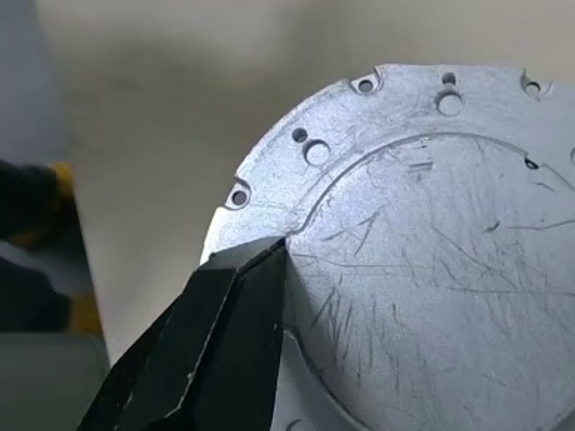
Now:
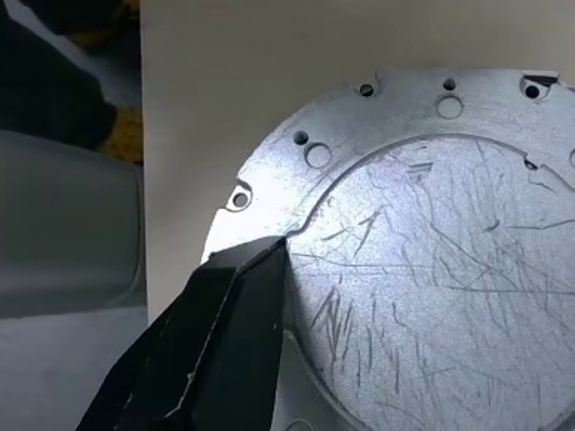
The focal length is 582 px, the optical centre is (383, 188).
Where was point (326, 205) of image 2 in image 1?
moved
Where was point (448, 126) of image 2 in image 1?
moved
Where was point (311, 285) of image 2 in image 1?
moved
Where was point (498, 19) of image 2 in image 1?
hidden
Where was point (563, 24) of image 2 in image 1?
hidden
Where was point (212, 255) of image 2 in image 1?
on the gripper
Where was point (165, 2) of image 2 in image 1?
[92, 153]
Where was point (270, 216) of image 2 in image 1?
moved
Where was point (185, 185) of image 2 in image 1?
[142, 310]
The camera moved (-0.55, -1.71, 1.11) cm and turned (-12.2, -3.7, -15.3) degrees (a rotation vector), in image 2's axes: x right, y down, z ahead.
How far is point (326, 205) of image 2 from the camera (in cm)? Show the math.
Match in image 1: it moved, so can't triangulate
Estimated depth ≈ 10.5 cm
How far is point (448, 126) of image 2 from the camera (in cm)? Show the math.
Match in image 1: it moved, so can't triangulate
Estimated depth ≈ 10.9 cm
